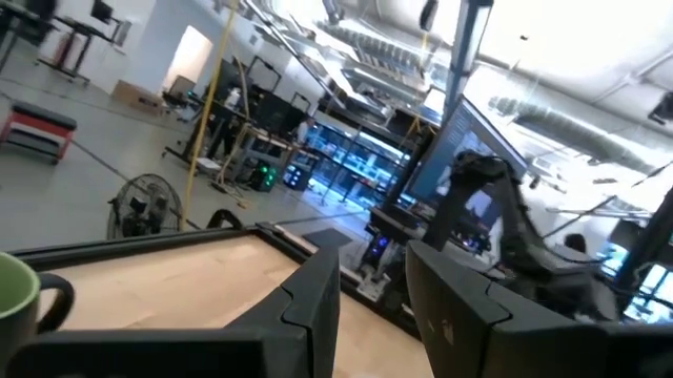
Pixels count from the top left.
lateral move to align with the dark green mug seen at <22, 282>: 21.2 cm to the left
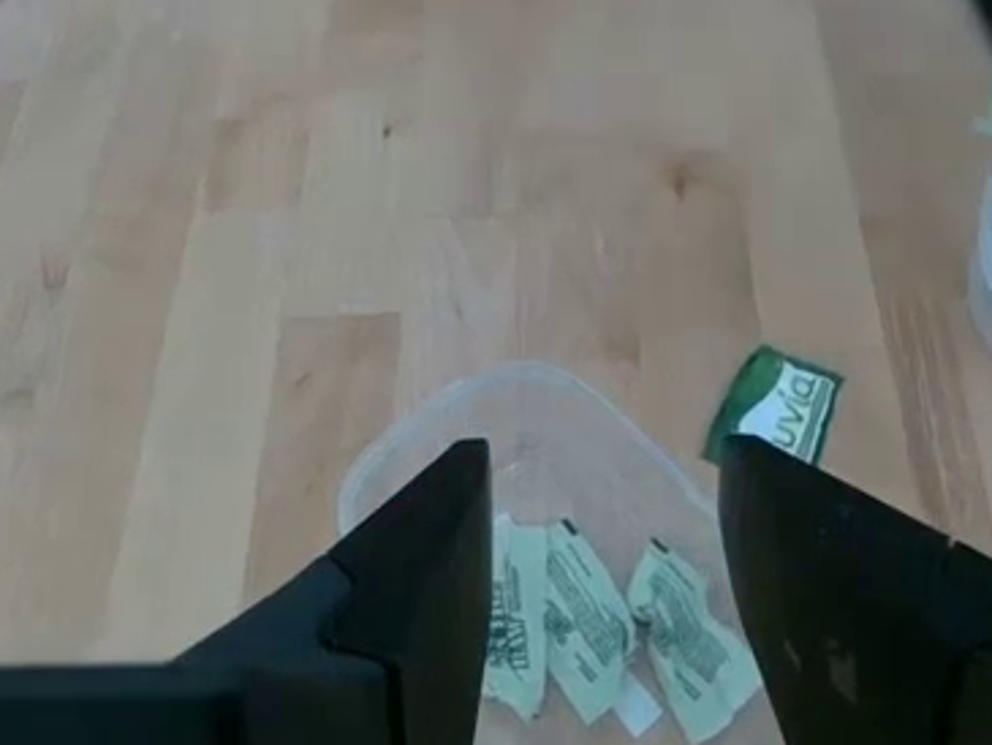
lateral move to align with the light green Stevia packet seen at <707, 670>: 5.0 cm to the right
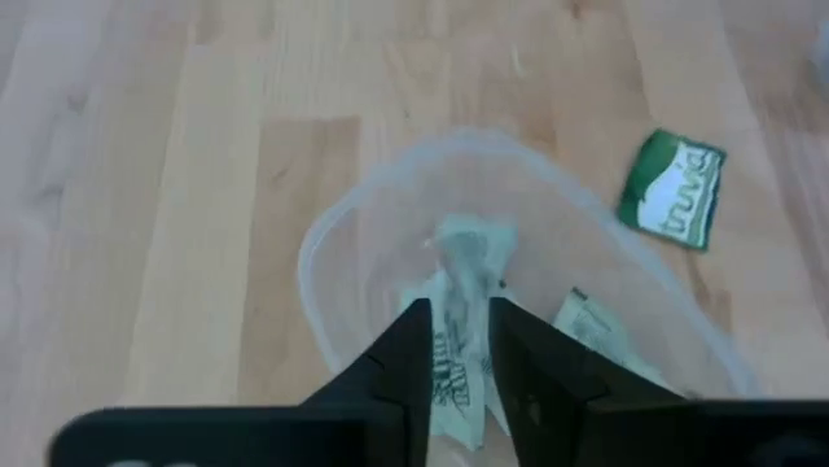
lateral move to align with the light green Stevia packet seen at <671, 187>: 10.0 cm to the right
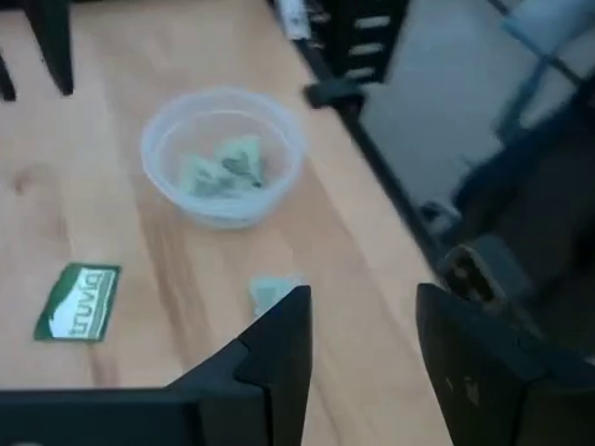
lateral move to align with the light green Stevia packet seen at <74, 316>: 16.5 cm to the left
